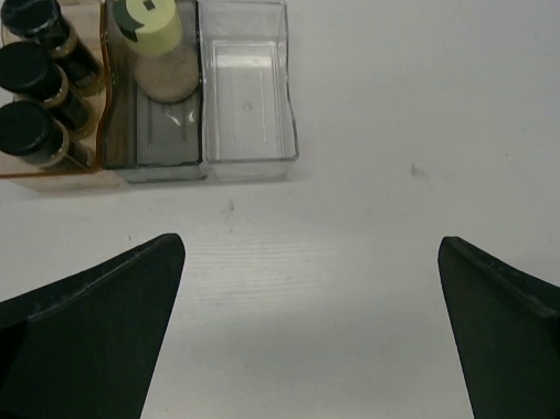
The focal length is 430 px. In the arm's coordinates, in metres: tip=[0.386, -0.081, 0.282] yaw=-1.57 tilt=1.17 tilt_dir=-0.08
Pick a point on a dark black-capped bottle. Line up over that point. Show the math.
Dark black-capped bottle: at (23, 68)
Going straight down, the gripper lands at: (272, 289)
Offset right in the image ≈ -0.190 m
Offset up in the image ≈ 0.147 m
Image right, in the arm's axes = (cos(yaw), sin(yaw)) = (cos(-1.57), sin(-1.57)) = (0.001, -1.000)
Image up, in the arm's axes = (-sin(yaw), cos(yaw)) = (1.000, 0.001)
Move = offset right * image right + offset up * image up = -0.190 * (0.001, -1.000) + 0.147 * (1.000, 0.001) = (0.147, 0.190) m
Goal = tip + move = (0.386, -0.081) + (0.147, 0.190) = (0.533, 0.109) m
Length of the move = sqrt(0.147^2 + 0.190^2) = 0.240 m
Lined up to begin with (within 0.02 m)? 0.240 >= 0.02, so no
